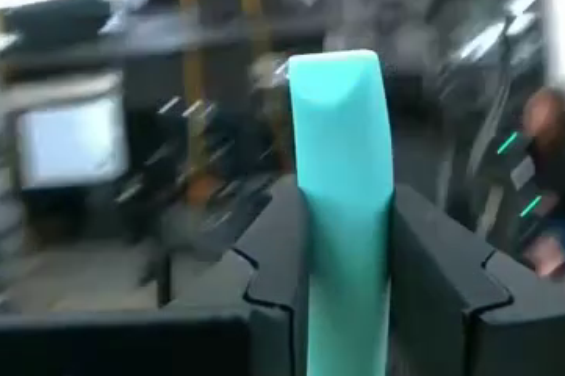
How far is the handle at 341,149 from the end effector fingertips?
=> roughly 20 mm
